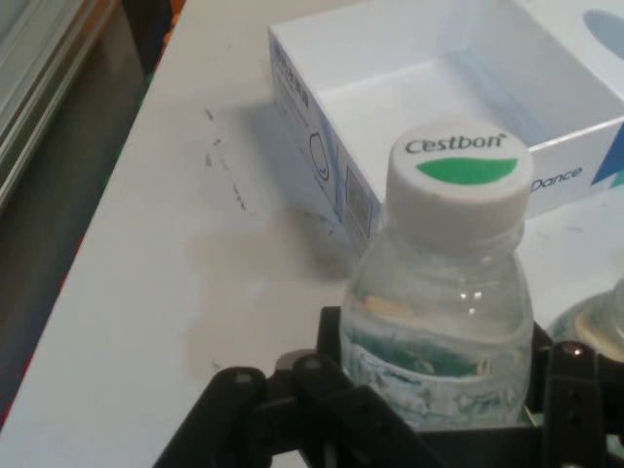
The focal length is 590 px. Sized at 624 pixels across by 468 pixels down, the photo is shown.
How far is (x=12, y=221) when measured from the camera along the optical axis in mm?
677

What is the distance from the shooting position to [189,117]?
517 mm

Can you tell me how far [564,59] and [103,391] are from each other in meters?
0.399

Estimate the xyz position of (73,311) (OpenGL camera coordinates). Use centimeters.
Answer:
(-16.2, -5.3, -40.1)

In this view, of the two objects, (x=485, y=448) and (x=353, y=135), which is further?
(x=353, y=135)

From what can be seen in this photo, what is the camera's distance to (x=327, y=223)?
0.444 meters

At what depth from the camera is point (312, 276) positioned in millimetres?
416

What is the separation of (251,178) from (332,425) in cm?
37.3

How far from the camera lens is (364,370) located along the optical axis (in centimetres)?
16.1

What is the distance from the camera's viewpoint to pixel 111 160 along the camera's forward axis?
0.969m

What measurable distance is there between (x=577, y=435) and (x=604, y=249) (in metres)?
0.363

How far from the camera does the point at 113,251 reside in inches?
16.99

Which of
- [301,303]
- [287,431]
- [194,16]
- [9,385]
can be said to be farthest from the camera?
[9,385]

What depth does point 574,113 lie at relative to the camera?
1.487ft

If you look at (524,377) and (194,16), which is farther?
(194,16)

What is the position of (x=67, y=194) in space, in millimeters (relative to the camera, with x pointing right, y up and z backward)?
(-337, 53, -816)

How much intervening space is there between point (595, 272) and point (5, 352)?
0.613 meters
